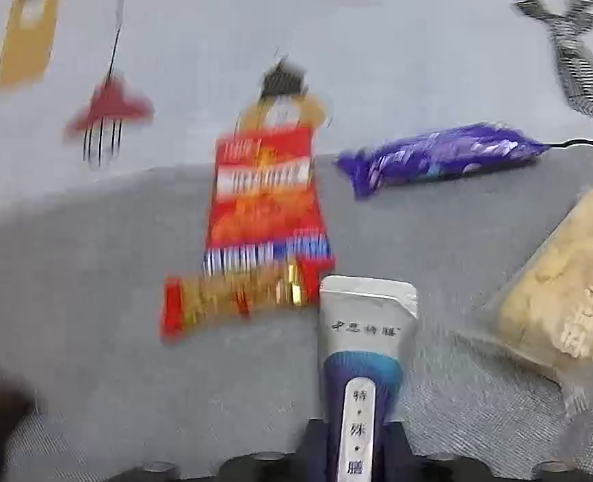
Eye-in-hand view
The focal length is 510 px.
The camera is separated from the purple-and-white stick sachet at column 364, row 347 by 14.3 cm.
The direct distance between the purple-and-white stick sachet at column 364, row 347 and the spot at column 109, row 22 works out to 36.7 cm.
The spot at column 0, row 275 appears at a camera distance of 27.9 cm.
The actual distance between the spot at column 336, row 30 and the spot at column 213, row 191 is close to 15.9 cm.
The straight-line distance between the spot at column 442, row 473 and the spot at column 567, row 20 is 39.6 cm.
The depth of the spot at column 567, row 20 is 34.9 cm.
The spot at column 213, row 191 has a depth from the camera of 29.8 cm.
